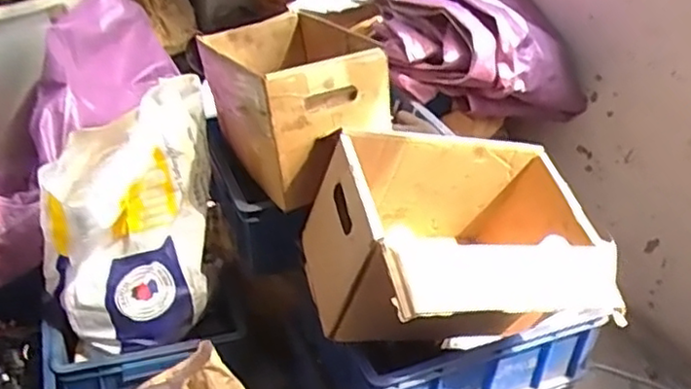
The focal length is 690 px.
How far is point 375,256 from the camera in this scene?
79.3 centimetres

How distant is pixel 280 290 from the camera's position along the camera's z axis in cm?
111.8

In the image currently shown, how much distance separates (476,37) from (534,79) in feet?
0.493

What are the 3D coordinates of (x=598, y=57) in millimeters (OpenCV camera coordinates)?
(498, -270, 1364)

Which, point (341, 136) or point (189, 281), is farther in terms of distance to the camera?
point (189, 281)

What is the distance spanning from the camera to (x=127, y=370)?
105.1 centimetres

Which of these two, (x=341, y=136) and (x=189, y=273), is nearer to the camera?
(x=341, y=136)

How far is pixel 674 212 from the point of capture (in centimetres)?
126.5

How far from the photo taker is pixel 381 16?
1439 millimetres

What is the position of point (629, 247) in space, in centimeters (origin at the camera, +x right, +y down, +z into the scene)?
(55.3, 10.3, 134.9)

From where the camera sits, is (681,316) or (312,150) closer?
(312,150)

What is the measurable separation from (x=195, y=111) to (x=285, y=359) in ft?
1.387

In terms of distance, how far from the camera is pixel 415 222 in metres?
1.033

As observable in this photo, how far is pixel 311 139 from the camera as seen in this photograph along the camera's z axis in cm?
94.8

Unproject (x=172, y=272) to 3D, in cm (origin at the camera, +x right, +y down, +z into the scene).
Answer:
(-26.0, 11.8, 104.2)

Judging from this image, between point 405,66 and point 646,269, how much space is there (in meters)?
0.608

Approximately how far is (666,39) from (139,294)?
3.280 ft

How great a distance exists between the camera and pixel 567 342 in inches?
39.28

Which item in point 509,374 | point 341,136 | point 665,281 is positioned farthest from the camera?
point 665,281

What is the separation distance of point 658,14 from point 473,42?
359 millimetres

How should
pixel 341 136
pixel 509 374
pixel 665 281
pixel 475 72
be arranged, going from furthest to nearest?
pixel 665 281 → pixel 475 72 → pixel 509 374 → pixel 341 136

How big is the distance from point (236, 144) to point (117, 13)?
0.407 metres

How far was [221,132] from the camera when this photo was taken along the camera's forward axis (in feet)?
4.022
